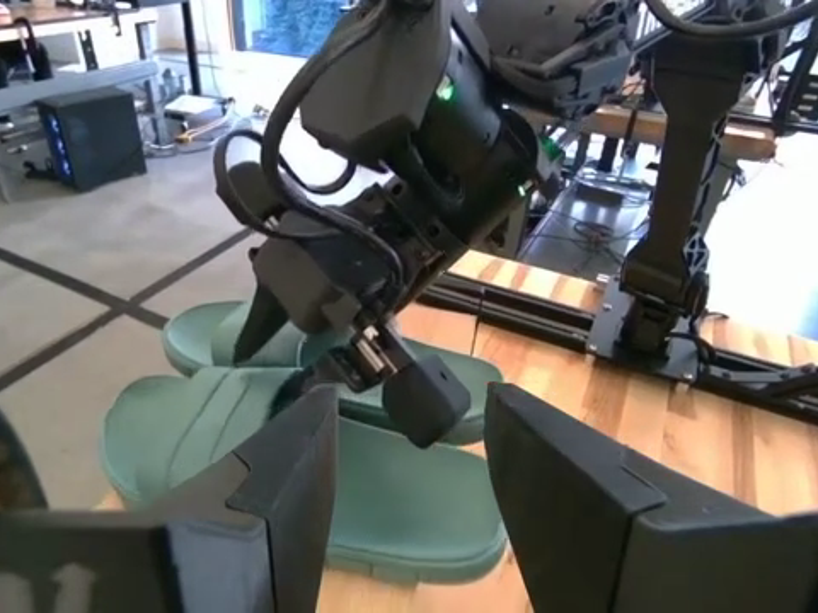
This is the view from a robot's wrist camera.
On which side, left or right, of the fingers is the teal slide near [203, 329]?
left

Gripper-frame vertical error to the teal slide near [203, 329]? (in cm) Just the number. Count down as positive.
11

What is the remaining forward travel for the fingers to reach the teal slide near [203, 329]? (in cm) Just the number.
31

